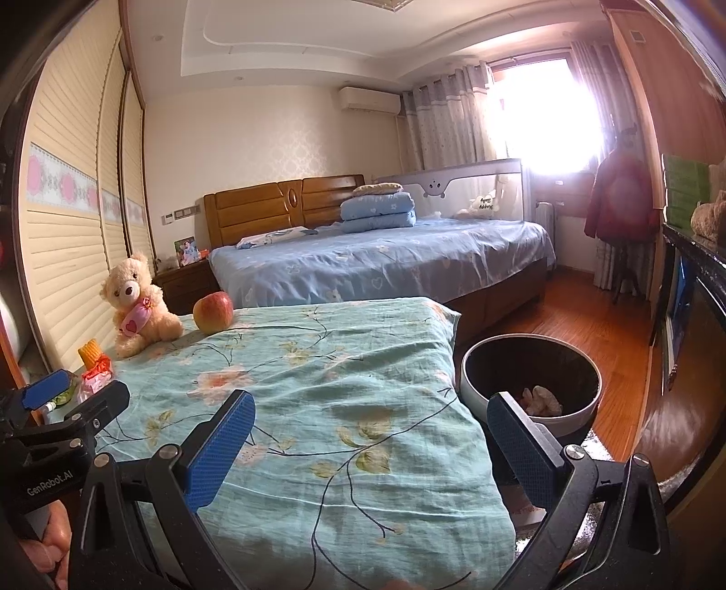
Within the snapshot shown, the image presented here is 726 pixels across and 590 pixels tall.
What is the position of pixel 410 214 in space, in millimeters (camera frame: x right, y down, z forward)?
(304, -710, 1941)

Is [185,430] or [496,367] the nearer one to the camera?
[185,430]

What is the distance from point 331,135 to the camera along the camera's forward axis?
2673 millimetres

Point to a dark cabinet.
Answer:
(694, 326)

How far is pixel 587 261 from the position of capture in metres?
1.913

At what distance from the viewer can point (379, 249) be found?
884 mm

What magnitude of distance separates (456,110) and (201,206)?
279.9cm

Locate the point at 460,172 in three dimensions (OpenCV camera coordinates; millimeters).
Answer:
(740, -1119, 1965)

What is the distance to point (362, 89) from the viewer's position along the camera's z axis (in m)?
2.512

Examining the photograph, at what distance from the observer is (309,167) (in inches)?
104.30

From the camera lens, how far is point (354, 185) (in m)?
2.935

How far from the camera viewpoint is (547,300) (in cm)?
163.9

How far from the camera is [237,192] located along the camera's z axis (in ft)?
7.413

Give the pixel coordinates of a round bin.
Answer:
(531, 385)

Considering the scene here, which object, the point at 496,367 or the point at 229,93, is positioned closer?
the point at 496,367

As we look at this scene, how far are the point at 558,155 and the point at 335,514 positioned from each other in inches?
112.35

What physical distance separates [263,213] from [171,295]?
1155 millimetres

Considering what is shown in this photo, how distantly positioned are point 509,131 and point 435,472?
9.930ft

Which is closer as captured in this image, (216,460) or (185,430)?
(216,460)
